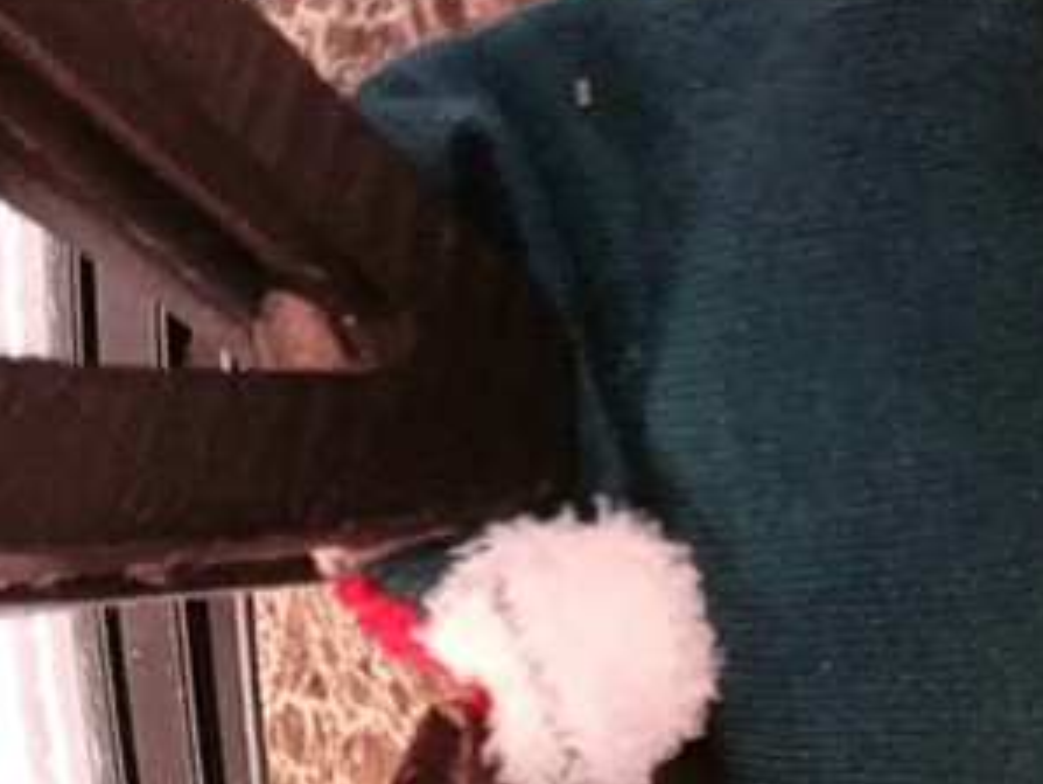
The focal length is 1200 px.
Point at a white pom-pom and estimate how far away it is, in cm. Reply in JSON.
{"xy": [572, 617], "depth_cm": 7.3}
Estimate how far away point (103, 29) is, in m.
0.066
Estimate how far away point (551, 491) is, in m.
0.082
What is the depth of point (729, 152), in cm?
7.5
